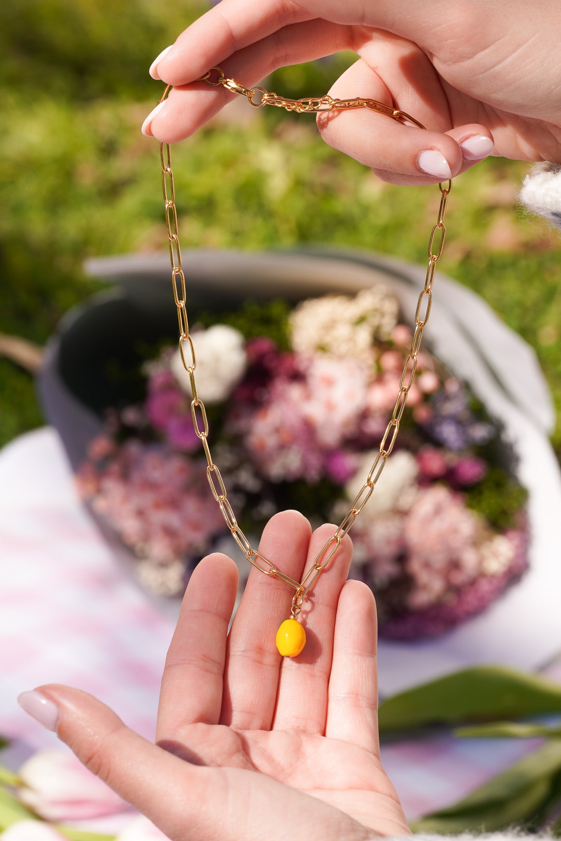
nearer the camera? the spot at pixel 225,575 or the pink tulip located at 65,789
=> The spot at pixel 225,575
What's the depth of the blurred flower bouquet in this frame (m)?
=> Approximately 0.531 meters
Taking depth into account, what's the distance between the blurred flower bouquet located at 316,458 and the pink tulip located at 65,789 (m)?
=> Approximately 0.192 meters
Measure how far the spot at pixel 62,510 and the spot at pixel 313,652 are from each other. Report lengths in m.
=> Approximately 0.259 meters
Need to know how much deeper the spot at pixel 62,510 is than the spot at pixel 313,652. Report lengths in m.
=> Approximately 0.215 meters
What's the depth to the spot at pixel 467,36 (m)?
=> Approximately 0.386 meters
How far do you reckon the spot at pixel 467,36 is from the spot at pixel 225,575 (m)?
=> Approximately 0.215 meters
